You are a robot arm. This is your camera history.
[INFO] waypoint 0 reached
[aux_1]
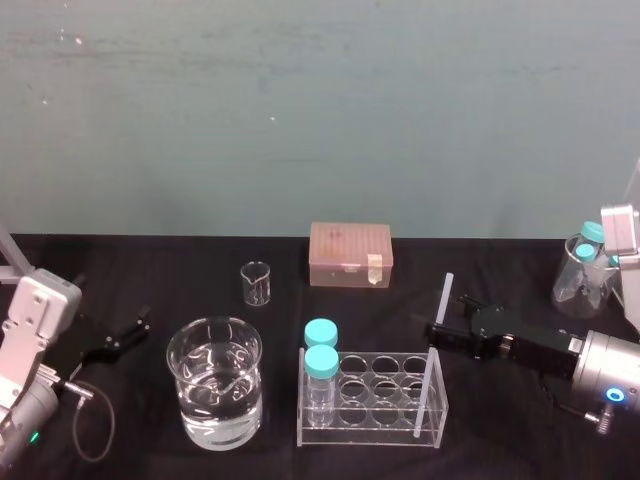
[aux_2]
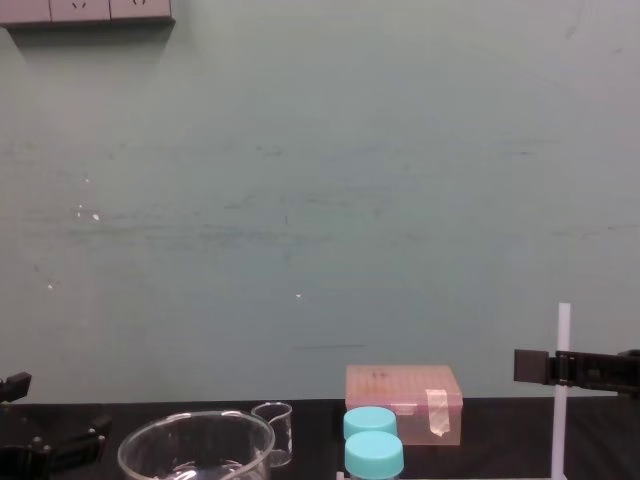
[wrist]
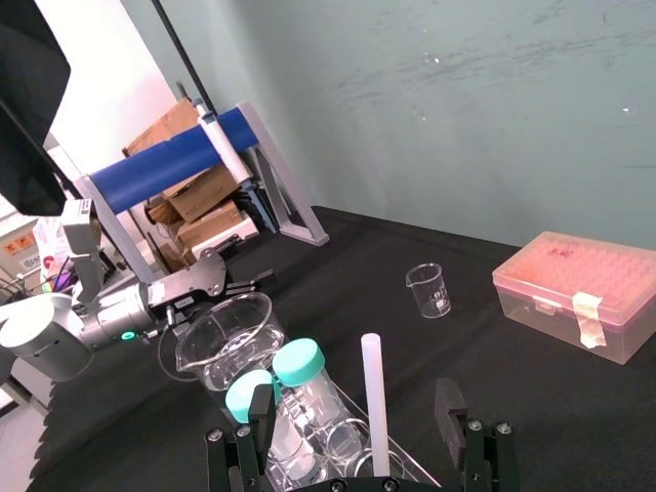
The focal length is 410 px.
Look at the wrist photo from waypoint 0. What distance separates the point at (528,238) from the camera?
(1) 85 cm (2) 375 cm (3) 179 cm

(1)

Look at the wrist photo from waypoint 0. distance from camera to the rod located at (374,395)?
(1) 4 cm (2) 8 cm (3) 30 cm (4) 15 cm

(4)

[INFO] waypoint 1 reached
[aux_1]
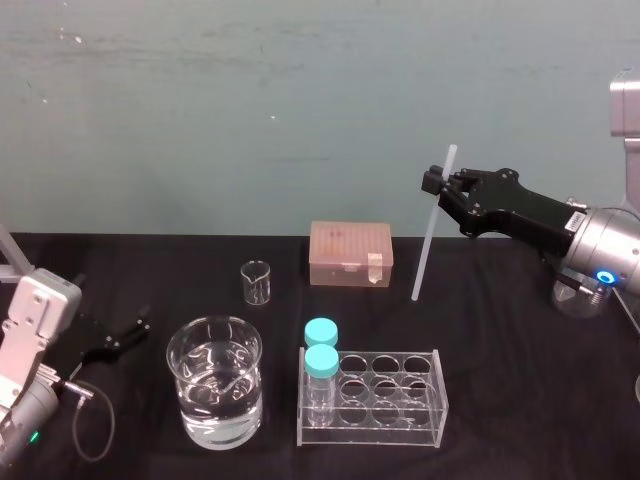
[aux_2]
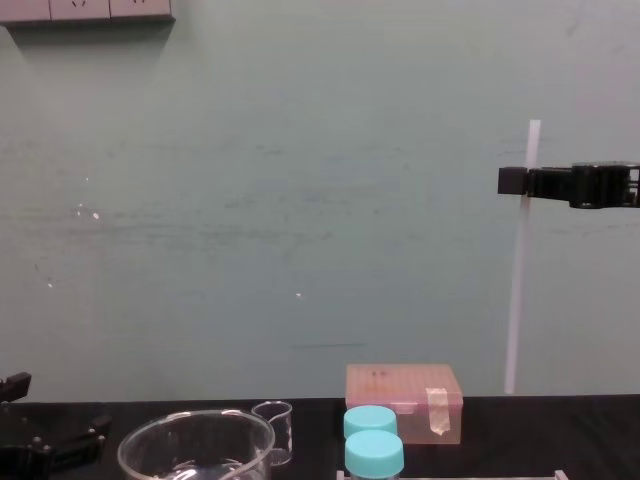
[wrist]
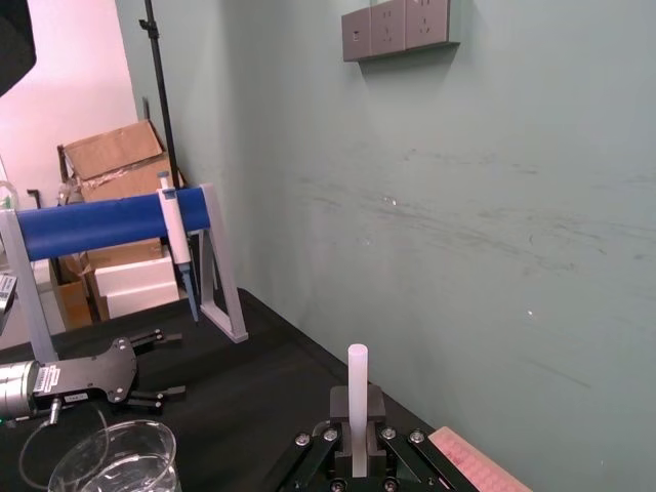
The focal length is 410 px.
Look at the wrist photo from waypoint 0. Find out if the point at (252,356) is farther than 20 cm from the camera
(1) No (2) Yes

(2)

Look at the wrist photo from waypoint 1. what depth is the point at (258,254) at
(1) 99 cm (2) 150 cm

(2)

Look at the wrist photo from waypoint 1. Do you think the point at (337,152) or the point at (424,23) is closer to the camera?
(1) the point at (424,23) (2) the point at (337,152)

(1)

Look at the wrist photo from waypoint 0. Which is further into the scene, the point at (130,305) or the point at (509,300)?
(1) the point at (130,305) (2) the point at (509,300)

(1)

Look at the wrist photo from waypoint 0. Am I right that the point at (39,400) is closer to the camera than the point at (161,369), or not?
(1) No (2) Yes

(1)

